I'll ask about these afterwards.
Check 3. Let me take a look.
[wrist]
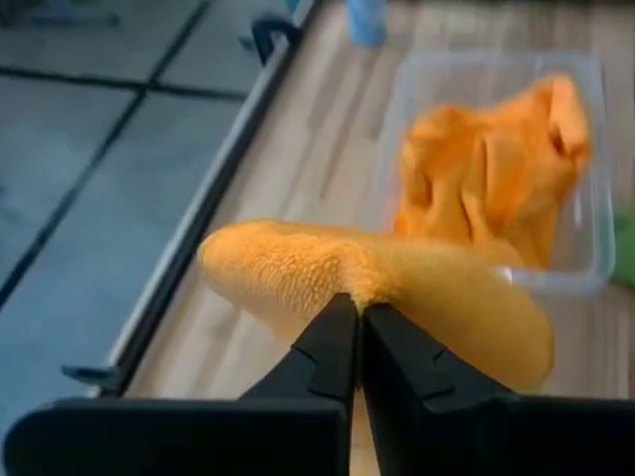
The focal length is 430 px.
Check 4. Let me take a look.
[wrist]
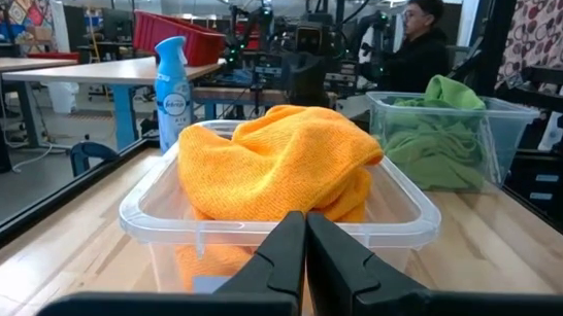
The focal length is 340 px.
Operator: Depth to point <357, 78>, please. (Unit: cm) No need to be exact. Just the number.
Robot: 57
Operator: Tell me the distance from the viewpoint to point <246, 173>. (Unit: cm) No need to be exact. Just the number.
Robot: 24
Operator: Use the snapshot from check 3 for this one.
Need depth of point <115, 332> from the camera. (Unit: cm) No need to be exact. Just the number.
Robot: 153
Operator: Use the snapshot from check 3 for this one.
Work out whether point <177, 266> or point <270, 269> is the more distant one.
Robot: point <177, 266>
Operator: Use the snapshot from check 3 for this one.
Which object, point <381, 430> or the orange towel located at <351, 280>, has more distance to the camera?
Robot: orange towel located at <351, 280>
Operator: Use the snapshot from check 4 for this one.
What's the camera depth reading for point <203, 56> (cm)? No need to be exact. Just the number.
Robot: 214
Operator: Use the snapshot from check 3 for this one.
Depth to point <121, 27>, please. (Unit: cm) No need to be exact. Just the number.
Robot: 261
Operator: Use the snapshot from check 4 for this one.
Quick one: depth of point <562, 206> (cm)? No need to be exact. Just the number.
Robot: 77
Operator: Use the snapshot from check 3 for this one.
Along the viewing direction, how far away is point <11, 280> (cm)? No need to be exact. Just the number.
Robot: 175
